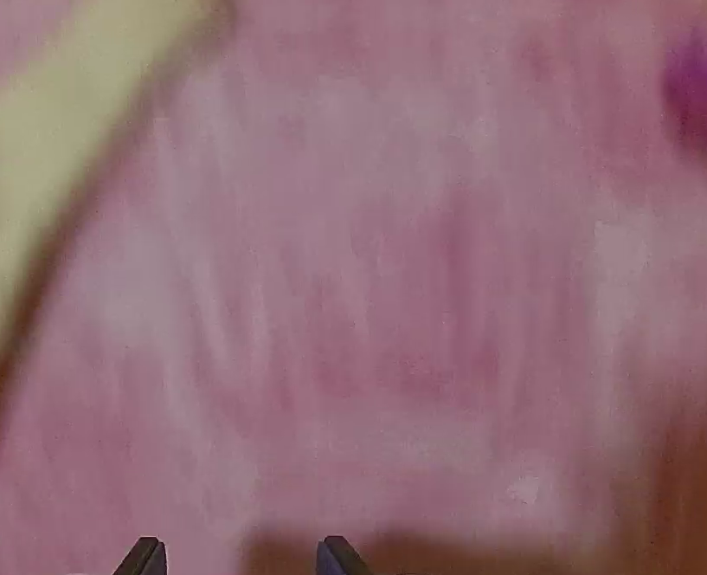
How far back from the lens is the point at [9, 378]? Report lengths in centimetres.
Around 24 centimetres.
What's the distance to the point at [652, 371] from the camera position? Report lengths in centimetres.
I'd estimate 21 centimetres.
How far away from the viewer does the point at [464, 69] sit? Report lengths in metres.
0.25 metres, roughly.
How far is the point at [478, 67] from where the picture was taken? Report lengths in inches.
10 inches, roughly.
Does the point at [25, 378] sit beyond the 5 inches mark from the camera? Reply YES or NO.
YES.
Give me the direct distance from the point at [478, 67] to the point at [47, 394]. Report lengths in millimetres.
218 millimetres or so.
